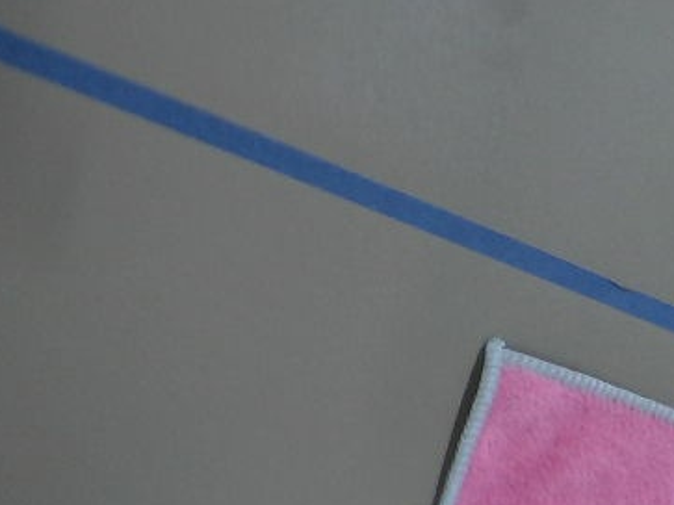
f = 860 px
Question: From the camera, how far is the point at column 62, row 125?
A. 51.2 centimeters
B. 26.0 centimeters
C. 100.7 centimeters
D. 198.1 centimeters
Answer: B

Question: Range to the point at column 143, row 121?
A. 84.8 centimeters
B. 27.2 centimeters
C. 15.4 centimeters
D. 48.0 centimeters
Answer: B

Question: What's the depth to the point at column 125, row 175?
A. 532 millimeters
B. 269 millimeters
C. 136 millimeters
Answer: B

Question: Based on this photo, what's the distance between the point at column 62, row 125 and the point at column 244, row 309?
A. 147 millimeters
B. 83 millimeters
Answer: B

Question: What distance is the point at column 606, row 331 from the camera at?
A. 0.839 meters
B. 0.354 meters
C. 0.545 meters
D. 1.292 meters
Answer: B

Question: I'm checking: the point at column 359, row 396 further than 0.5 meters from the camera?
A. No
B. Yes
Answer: A

